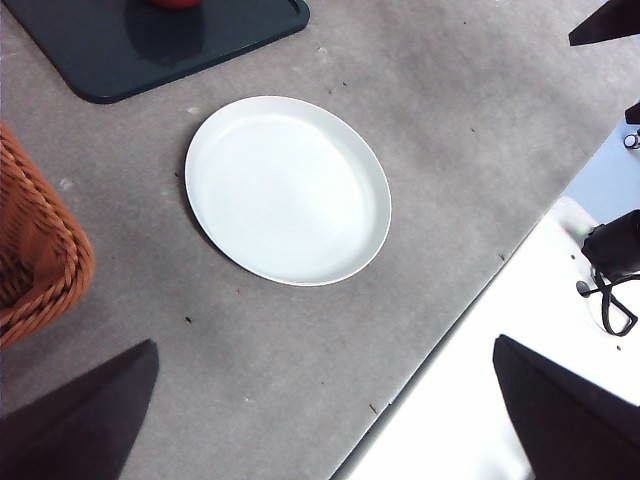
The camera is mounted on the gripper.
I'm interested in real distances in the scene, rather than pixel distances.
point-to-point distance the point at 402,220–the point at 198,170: 199mm.
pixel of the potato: Not in view.
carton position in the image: Not visible.
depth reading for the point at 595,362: 469mm.
